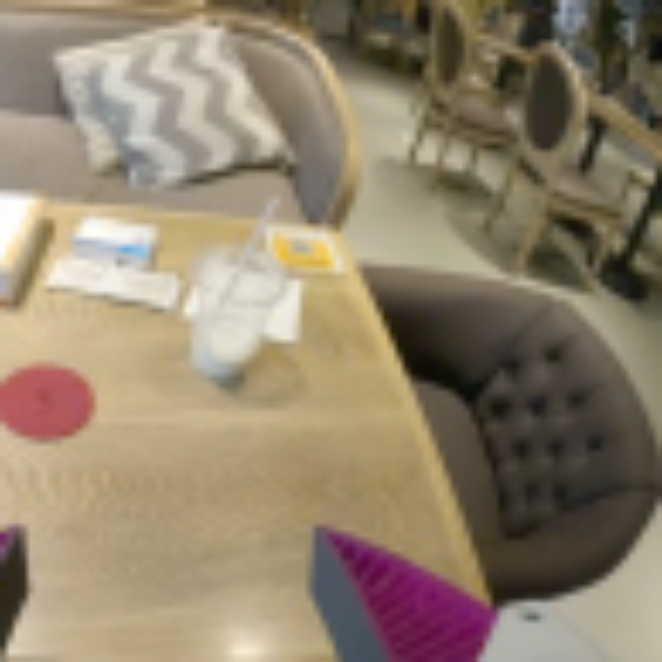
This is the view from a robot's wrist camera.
Who is nearer to the camera, the desk seen at x=92, y=528 or the spot at pixel x=590, y=399? The desk seen at x=92, y=528.
Using depth, how far is the spot at pixel x=535, y=631 from the spot at pixel x=481, y=201 (millimetres)? Approx. 3324 mm.
